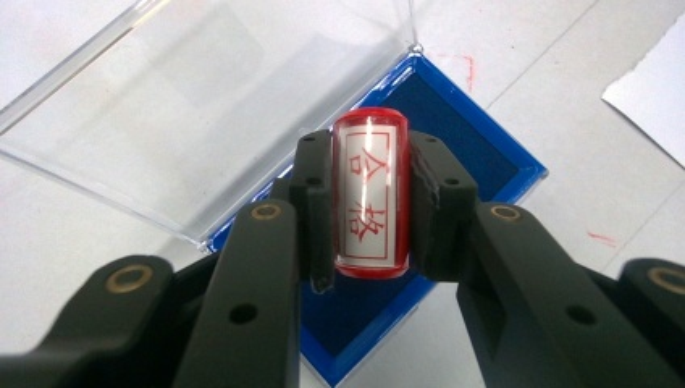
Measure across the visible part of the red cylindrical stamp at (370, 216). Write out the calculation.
Actual size ≈ 4.9 cm
Endpoints: (370, 109), (370, 278)
Size in the image = 278 - 109 = 169 px
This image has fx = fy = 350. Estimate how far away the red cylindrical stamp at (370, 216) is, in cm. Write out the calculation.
Depth = focal length · actual size / size in the image = 350 · 4.9 / 169 = 10.1 cm
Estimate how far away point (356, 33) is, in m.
0.184
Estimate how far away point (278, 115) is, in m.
0.178
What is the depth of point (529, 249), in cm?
6.8
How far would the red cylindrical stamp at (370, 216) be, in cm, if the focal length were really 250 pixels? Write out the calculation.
Depth = focal length · actual size / size in the image = 250 · 4.9 / 169 = 7.2 cm
